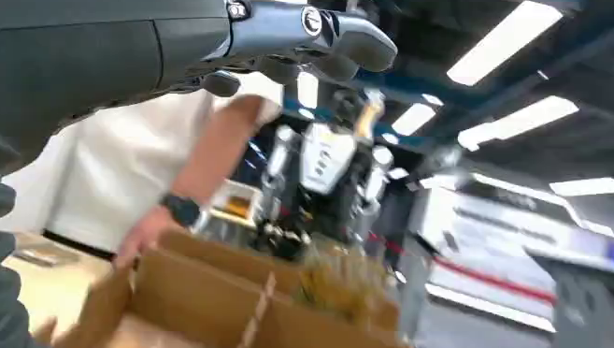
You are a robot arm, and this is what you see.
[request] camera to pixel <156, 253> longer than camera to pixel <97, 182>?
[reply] no
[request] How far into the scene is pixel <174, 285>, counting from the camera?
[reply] 0.282m
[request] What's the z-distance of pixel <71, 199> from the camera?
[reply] 0.693m
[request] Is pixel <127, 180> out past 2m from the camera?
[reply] no
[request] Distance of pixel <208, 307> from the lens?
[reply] 0.276m
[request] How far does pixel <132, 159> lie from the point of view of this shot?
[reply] 0.687m
